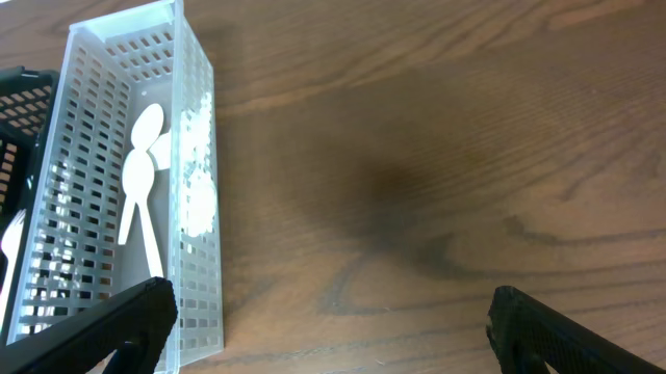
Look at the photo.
I need to point straight at the white basket at 135,65. How much left/right, how much up/down, in inches? Count left and up as positive. Answer: (8.9, 1.4)
Lateral offset, tool tip to the black basket at 28,86, in inches? Use signs: + is left. Answer: 11.7
Report the distance the white basket at 135,65 lies ahead of the fingertips along the gripper's heading. Answer in inches. Answer: 13.2
